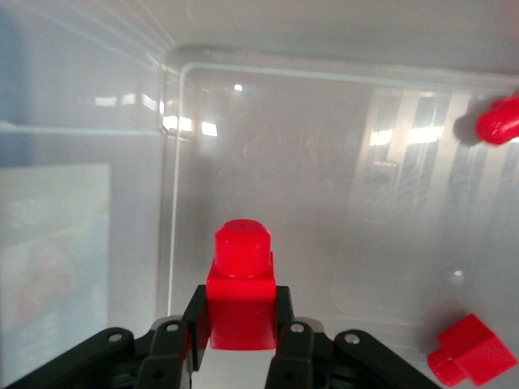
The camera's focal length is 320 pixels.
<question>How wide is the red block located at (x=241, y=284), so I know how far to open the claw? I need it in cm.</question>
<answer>about 3.0 cm</answer>
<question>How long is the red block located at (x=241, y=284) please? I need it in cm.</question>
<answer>about 6.0 cm</answer>
